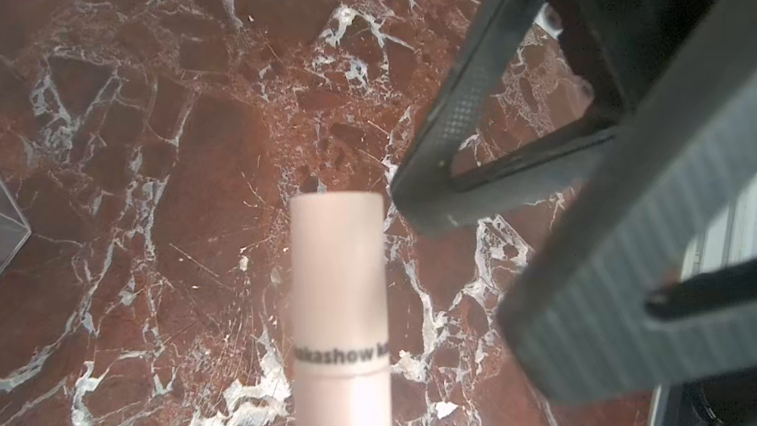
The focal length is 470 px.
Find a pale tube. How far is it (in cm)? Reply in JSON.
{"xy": [342, 333], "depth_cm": 8.3}
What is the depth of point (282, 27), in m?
0.389
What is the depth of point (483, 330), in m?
0.343
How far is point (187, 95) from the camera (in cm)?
33.5
